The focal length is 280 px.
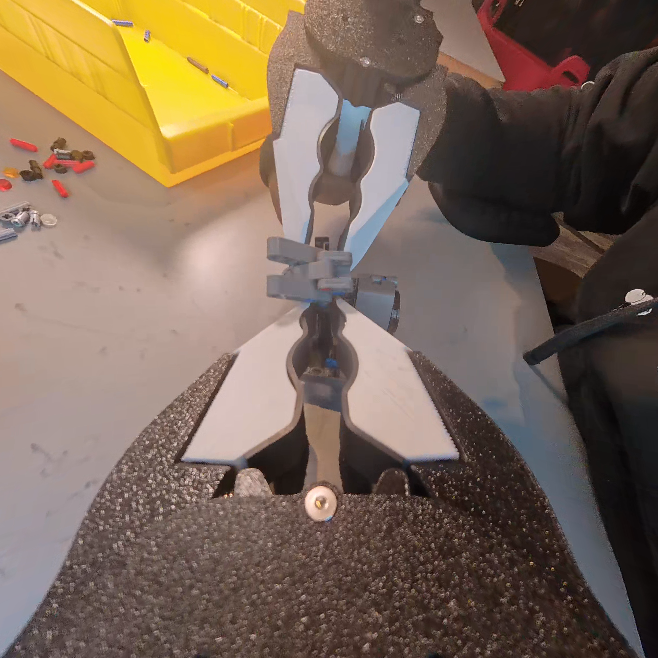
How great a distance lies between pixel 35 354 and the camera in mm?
151

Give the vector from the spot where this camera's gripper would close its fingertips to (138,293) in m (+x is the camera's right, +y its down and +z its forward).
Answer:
(-0.127, -0.009, 0.032)

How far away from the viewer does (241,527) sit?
0.049 meters

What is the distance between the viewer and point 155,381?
0.161 meters

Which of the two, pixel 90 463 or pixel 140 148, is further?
pixel 140 148

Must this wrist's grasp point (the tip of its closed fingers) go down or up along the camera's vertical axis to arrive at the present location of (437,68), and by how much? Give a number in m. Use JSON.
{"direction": "up", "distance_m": 0.126}

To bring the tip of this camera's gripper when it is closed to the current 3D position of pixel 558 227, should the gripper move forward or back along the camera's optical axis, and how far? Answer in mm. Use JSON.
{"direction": "forward", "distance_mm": 216}

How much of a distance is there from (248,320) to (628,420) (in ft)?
0.911

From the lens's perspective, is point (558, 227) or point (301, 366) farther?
point (558, 227)

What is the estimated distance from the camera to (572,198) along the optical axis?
299 mm

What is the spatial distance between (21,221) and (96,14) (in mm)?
129

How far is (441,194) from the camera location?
33.9 cm

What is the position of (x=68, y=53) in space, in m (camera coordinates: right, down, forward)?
(-0.171, -0.180, 0.181)

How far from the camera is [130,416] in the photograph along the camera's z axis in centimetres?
14.9

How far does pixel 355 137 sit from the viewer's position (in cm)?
16.8

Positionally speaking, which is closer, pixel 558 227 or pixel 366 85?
pixel 366 85

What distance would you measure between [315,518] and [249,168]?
31.4 centimetres

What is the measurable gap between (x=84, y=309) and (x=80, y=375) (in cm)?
4.3

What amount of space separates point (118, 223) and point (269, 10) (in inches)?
10.55

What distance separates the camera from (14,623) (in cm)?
10.5

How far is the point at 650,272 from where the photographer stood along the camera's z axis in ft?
0.687

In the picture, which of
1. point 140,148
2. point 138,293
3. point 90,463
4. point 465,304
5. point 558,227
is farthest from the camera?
point 558,227

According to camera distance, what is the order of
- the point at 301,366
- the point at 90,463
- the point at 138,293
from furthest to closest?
the point at 138,293, the point at 90,463, the point at 301,366

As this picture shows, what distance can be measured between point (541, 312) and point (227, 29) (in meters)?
0.461

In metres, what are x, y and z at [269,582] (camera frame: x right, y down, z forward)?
(-0.009, 0.039, 0.043)

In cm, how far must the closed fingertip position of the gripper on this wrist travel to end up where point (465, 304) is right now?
17.6

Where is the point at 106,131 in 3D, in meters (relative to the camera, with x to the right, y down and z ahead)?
(-0.180, -0.160, 0.223)
